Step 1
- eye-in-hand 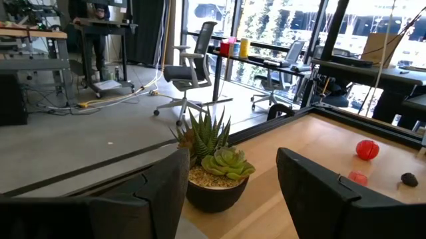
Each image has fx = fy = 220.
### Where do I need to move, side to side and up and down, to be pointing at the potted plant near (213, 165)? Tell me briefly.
It needs 13 mm left and 107 mm down.

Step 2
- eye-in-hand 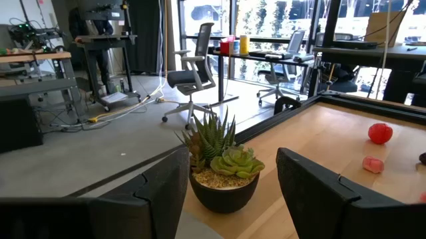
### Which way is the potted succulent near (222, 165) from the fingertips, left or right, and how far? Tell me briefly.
1 mm left or so.

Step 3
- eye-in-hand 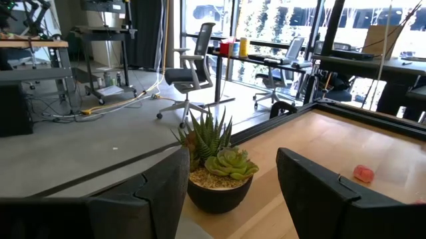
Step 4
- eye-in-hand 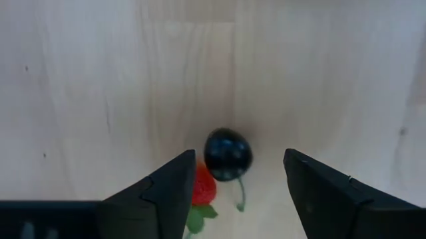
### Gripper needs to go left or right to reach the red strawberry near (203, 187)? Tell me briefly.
That's left.

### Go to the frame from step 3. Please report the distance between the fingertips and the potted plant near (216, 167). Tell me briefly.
I estimate 199 mm.

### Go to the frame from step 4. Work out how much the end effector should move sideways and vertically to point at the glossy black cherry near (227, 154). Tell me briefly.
About 4 mm left and 1 mm up.

